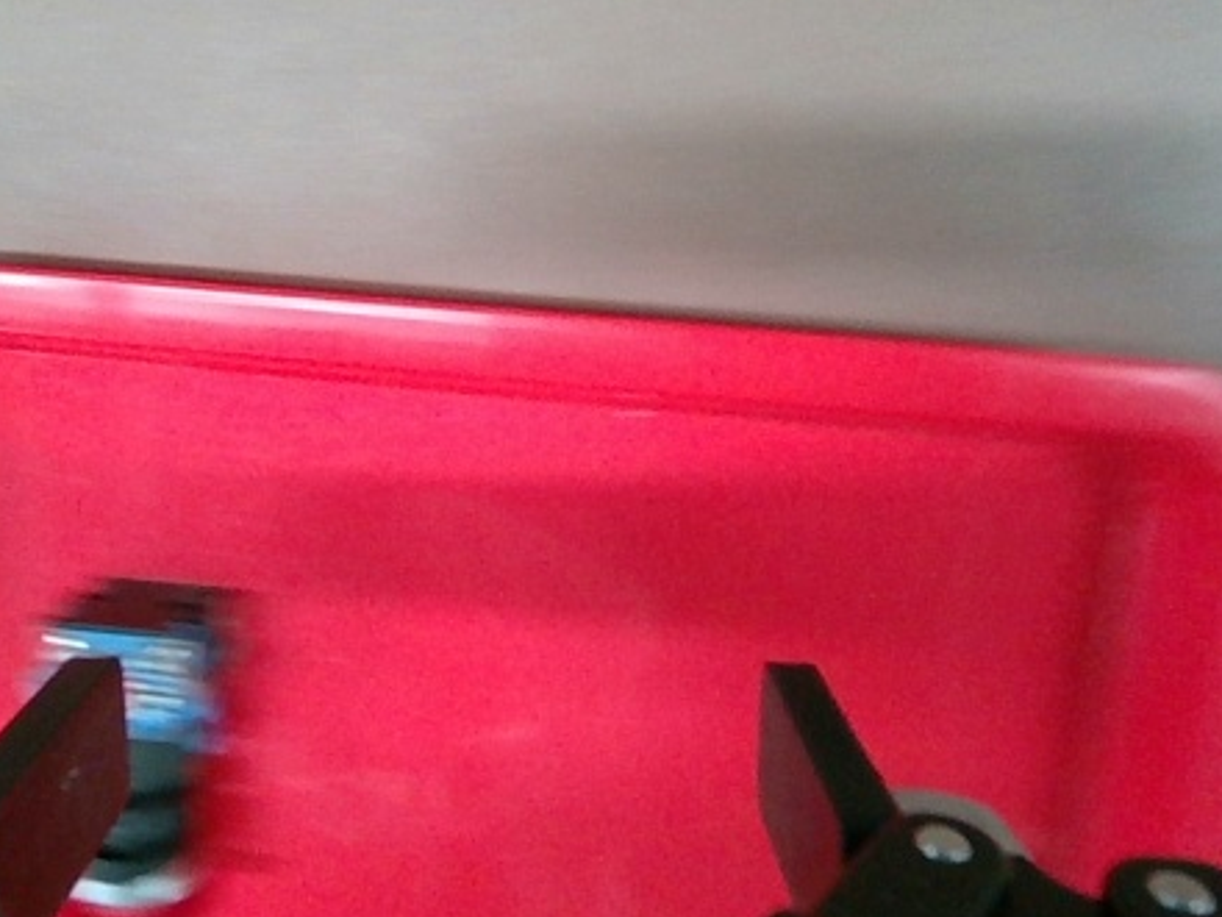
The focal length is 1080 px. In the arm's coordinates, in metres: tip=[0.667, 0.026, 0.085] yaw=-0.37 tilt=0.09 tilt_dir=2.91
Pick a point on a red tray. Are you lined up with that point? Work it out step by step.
Red tray: at (523, 537)
Where the gripper would land: (501, 547)
Gap right in the picture: about 0.005 m
Gap up in the picture: about 0.003 m
Picture right, in the arm's axes = (cos(yaw), sin(yaw)) = (cos(-0.37), sin(-0.37)) = (0.932, -0.362)
Picture up, in the arm's axes = (-sin(yaw), cos(yaw)) = (0.362, 0.932)
Move = gap right * picture right + gap up * picture up = 0.005 * (0.932, -0.362) + 0.003 * (0.362, 0.932) = (0.006, 0.001) m
Target = tip + move = (0.667, 0.026) + (0.006, 0.001) = (0.673, 0.027) m
Distance to move = sqrt(0.006^2 + 0.001^2) = 0.006 m
Lined up (within 0.02 m)? 0.006 < 0.02, so yes
